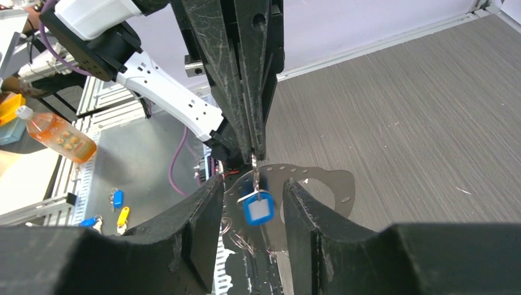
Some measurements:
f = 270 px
Prompt: Locate an orange bottle and estimate the distance from the camera (centimeters). Answer in JSON.
Response: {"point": [58, 137], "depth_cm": 67.2}

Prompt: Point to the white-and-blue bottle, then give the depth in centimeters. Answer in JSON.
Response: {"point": null, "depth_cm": null}

